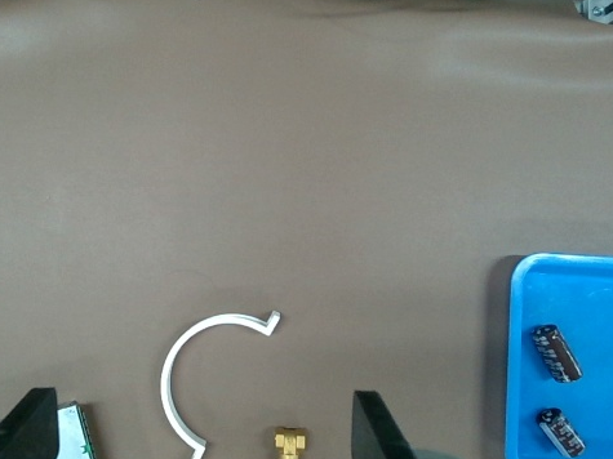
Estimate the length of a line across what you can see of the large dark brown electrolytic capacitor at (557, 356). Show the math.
True size ≈ 6.5 cm
Opposite edges: (542, 327), (570, 380)
Size in the image = √((570 − 542)² + (380 − 327)²) = 60 px
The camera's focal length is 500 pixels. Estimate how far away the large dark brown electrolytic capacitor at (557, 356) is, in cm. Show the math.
Depth = focal length × true size / size in the image = 500 × 6.5 / 60 = 54.2 cm
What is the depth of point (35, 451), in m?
0.14
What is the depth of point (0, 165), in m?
0.62
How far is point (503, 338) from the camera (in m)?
0.59
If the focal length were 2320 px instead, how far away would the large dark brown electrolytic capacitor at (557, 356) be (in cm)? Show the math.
Depth = focal length × true size / size in the image = 2320 × 6.5 / 60 = 251.3 cm
